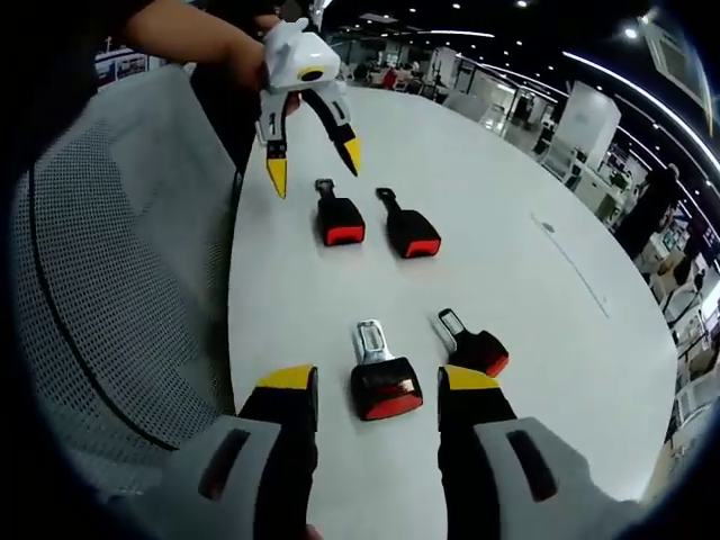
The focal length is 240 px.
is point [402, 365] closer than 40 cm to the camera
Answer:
Yes.
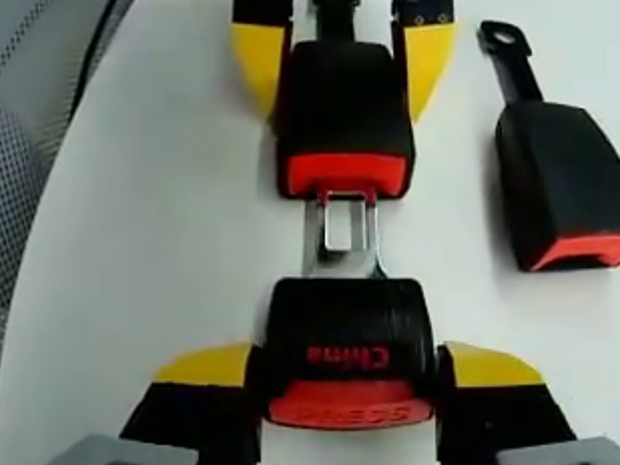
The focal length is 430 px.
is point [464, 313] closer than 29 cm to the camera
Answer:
Yes.
